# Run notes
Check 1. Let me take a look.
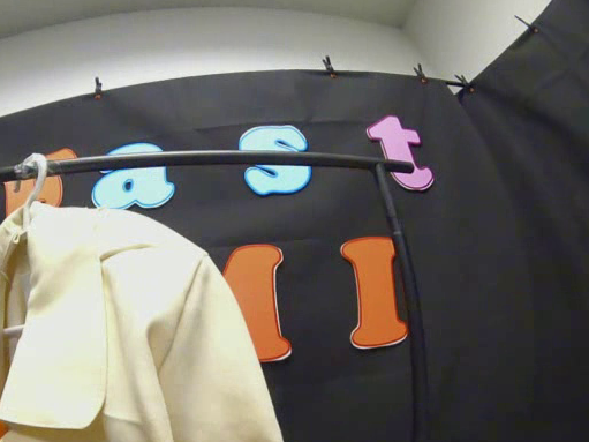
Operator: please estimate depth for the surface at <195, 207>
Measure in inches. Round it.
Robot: 42 in
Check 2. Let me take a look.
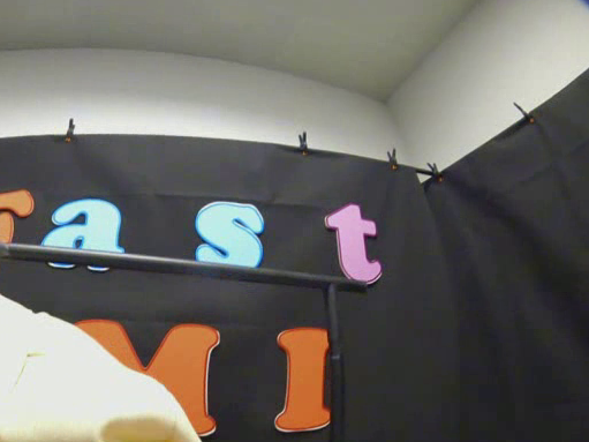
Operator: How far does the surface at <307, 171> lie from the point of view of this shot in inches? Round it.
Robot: 58 in
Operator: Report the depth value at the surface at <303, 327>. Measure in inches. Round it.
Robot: 42 in
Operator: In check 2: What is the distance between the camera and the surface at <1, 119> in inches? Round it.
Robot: 55 in
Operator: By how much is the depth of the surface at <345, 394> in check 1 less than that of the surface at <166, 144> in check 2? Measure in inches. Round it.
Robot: 16 in
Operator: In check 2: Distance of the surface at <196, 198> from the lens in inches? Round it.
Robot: 47 in
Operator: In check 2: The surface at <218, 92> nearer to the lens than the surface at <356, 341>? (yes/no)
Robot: no
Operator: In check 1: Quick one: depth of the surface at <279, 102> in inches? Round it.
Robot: 52 in
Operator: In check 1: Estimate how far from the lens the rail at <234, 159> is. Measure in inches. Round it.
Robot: 17 in
